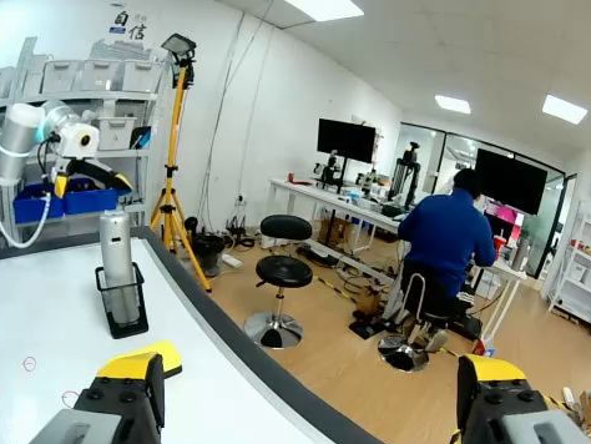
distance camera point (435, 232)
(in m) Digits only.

1.22

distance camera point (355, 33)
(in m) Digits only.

2.47

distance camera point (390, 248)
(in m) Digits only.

3.73

